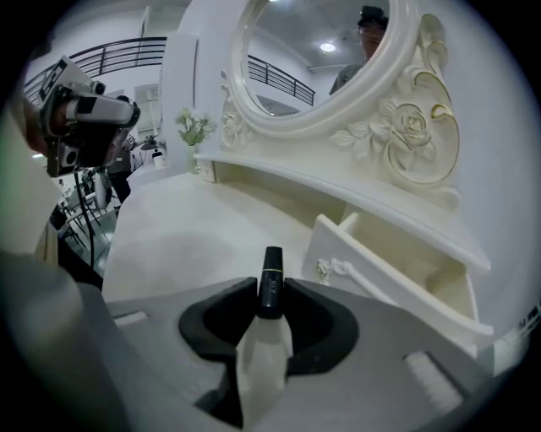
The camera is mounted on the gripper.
Prompt: I'd like the distance from the camera to the small white drawer seen at column 373, row 271. (Unit: metres) Reply in plain English.
Response: Close to 0.066 m.

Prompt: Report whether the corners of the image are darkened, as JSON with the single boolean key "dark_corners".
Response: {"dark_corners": true}

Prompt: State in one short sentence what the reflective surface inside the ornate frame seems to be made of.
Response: It seems to be made of mirrored glass.

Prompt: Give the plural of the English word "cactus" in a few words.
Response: Cacti or cactuses

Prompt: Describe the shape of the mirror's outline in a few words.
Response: Rounded, like an oval

Prompt: Identify the one closer to the camera: the spot at pixel column 378, row 170 or the spot at pixel column 322, row 240. Reply in plain English.
Response: The spot at pixel column 322, row 240.

Prompt: Depth estimate for the spot at pixel column 381, row 144, please. (Unit: metres) Reply in plain English.
Response: It's roughly 0.154 m from the lens.

